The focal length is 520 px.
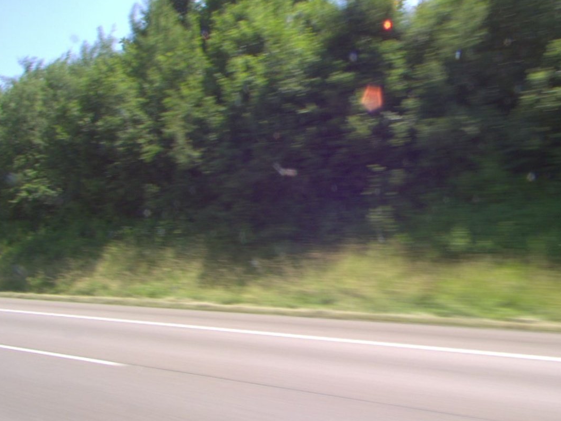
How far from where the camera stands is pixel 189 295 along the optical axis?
828 inches

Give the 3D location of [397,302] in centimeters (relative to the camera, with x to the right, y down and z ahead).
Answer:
(368, 277, 1593)

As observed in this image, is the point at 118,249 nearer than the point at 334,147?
No

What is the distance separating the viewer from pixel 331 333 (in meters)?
10.9

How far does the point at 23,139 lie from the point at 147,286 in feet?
79.7

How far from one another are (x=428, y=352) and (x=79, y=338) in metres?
6.78

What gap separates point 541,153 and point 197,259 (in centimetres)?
1533

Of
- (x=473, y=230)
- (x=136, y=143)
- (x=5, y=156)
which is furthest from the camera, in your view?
(x=5, y=156)

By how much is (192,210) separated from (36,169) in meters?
17.9

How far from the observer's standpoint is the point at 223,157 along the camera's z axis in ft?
88.1

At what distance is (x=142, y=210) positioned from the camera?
3585 cm

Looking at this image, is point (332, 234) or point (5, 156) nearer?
point (332, 234)

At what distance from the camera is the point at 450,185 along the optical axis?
839 inches

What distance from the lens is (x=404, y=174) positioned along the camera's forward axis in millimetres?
21544

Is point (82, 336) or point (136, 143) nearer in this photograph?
point (82, 336)

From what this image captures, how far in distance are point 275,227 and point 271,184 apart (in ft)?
9.11

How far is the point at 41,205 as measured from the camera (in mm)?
39890

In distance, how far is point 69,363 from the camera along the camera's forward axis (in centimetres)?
807

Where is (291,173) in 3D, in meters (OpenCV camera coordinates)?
(0.59, -1.70, 25.19)

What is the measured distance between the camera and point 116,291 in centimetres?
2396

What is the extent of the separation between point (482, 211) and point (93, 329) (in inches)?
541

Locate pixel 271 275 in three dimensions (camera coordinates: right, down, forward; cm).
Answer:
(-32, 250, 2084)

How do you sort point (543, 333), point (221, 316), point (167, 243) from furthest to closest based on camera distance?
point (167, 243)
point (221, 316)
point (543, 333)
